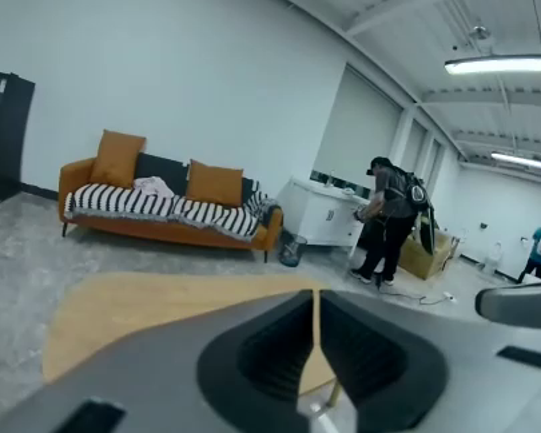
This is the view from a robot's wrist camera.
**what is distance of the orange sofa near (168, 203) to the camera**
Around 154.7 centimeters.

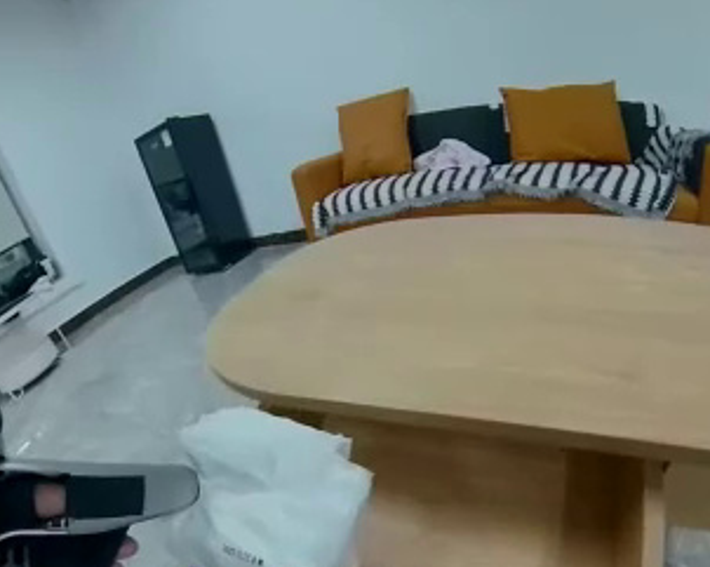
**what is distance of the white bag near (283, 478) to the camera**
Around 16.0 centimeters.

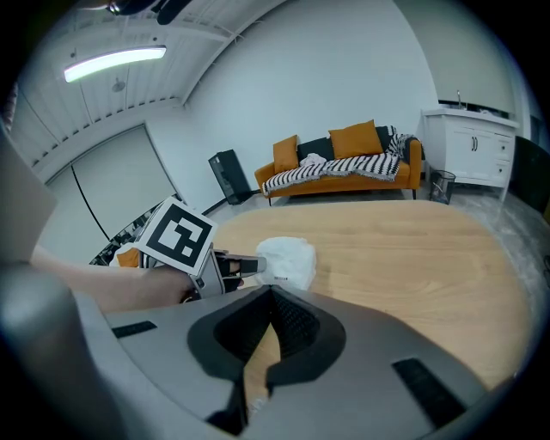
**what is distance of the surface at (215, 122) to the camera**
Around 207.0 centimeters.

